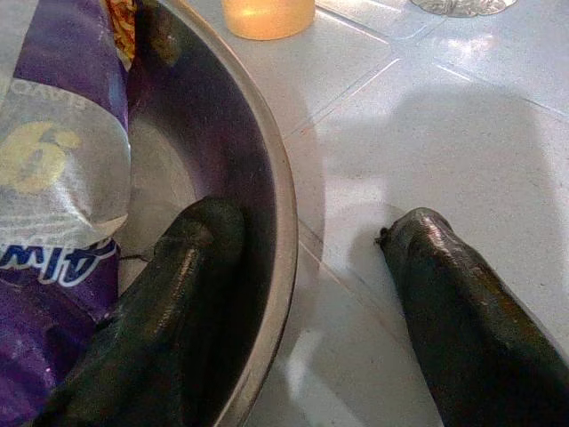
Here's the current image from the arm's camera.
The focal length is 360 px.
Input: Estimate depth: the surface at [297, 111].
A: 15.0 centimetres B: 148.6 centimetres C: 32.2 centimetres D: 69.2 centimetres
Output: A: 15.0 centimetres
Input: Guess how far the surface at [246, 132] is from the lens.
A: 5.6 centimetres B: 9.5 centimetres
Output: B: 9.5 centimetres
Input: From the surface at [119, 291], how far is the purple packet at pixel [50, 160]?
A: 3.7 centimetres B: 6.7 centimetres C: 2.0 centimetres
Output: A: 3.7 centimetres
